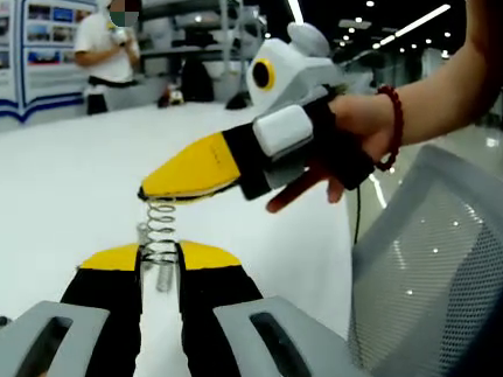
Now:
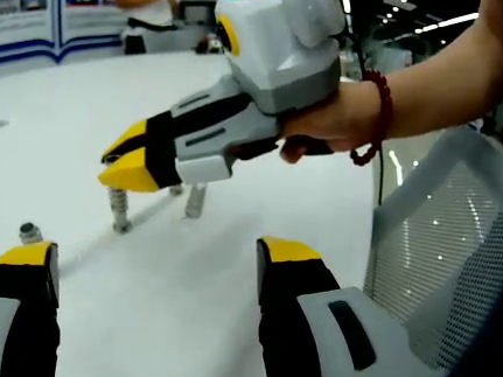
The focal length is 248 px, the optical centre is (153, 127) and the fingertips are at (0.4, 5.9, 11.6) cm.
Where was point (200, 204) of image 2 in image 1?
[170, 279]
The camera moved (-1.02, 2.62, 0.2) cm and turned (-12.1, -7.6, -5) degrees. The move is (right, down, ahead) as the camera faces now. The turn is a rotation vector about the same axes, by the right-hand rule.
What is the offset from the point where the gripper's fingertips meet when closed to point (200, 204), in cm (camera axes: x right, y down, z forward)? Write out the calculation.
In image 1: (170, 279)
Lens distortion: too large to triangulate
Estimated depth ≈ 24.3 cm
Right of the camera ≈ 4.9 cm
Down from the camera ≈ 7.9 cm
From the fingertips = (right, down, depth) - fingertips = (4.9, 7.9, 24.3) - (0.4, 5.9, 11.6) = (4.5, 2.0, 12.7) cm
Would the fingertips close on that exact spot? no
